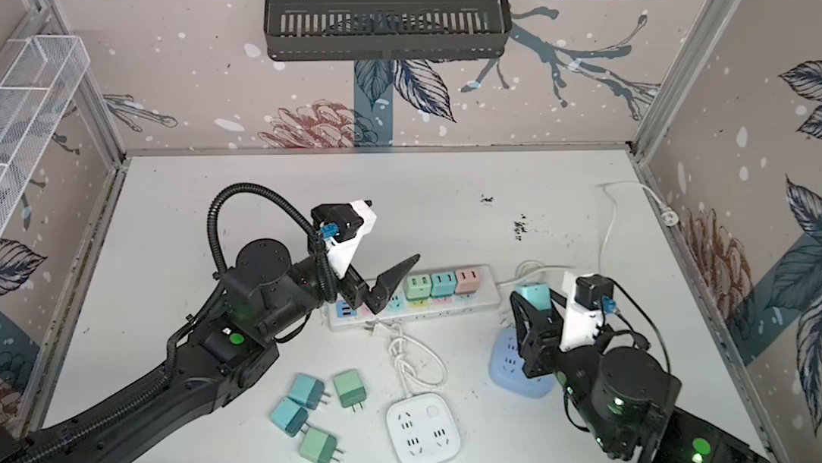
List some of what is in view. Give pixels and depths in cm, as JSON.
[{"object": "white cube socket cable", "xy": [415, 359], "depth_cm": 92.4}, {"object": "teal charger plug", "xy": [290, 417], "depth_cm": 84.1}, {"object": "white square socket cube", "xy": [423, 429], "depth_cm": 82.4}, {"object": "teal charger plug", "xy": [308, 390], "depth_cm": 87.1}, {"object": "white power strip cable", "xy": [670, 218], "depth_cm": 114.4}]
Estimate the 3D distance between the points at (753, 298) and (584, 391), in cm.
53.1
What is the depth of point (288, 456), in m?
0.832
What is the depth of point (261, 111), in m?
1.210
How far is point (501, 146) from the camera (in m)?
1.276
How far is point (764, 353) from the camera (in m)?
0.910
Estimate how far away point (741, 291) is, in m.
0.958
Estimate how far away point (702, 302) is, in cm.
104.9
